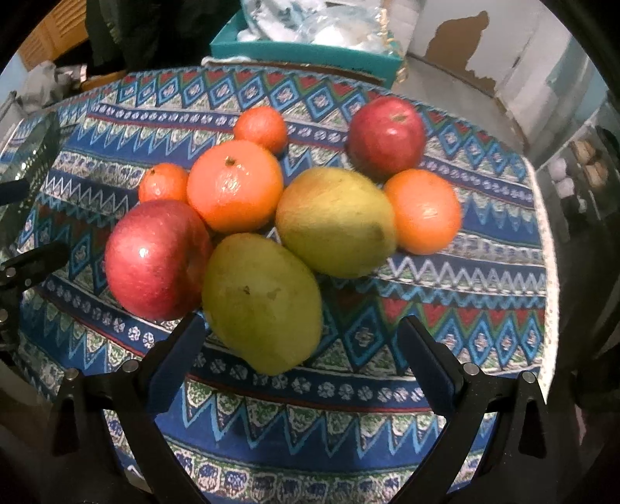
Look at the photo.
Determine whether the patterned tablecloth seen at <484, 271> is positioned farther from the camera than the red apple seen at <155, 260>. yes
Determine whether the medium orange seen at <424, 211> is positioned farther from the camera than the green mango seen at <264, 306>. yes
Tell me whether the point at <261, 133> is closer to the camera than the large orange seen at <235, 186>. no
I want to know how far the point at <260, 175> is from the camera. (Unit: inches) 5.4 inches
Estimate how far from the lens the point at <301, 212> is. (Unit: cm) 12.7 centimetres
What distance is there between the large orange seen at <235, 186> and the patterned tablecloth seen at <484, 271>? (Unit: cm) 21.5 centimetres
